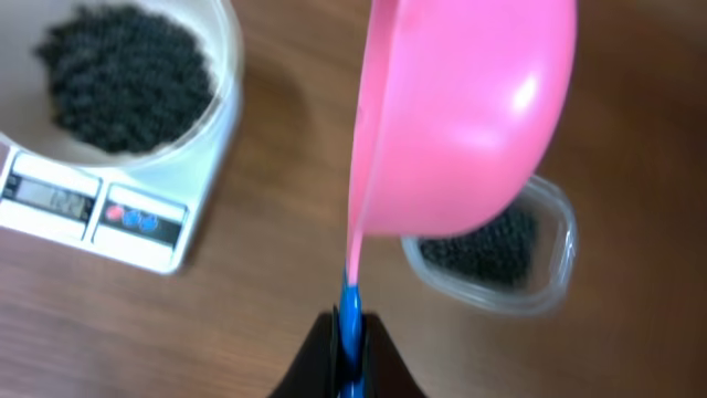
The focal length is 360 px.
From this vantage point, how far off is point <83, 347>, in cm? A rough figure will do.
Around 31 cm
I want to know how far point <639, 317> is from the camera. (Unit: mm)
Around 428 mm
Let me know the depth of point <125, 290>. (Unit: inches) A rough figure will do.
Around 13 in
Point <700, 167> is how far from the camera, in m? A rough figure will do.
Around 0.46 m
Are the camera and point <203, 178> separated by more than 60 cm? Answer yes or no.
No
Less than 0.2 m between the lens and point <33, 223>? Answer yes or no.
No
